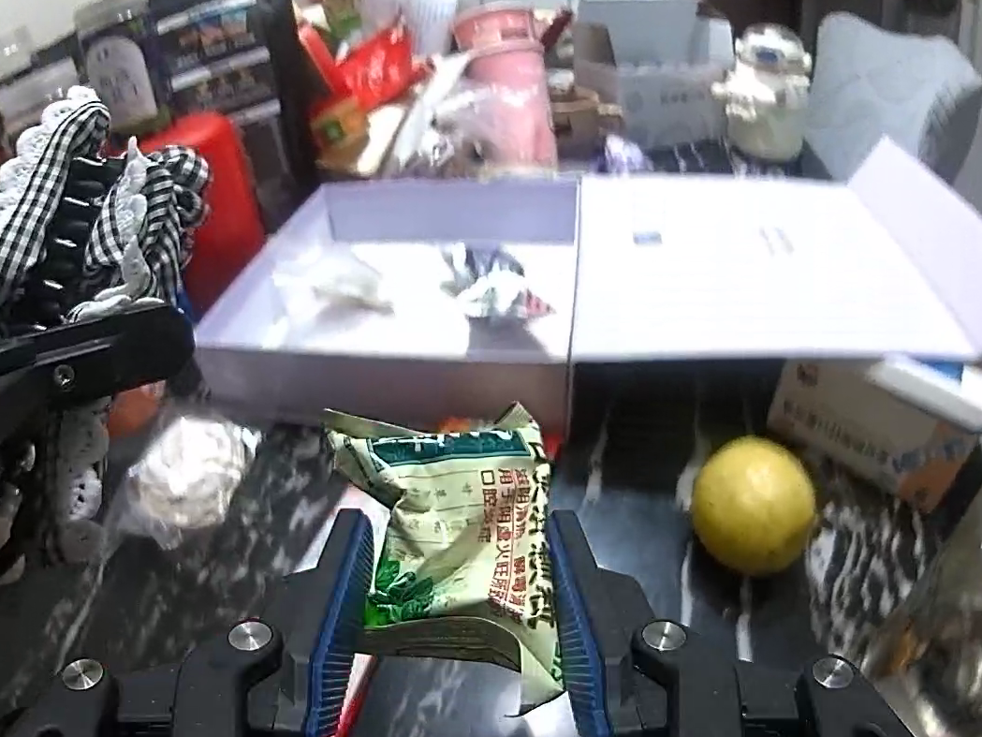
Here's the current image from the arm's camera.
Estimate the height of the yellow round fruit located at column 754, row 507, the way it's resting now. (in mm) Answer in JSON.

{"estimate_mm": 53}

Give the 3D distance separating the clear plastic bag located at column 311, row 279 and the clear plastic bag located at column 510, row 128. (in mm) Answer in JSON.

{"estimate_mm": 229}

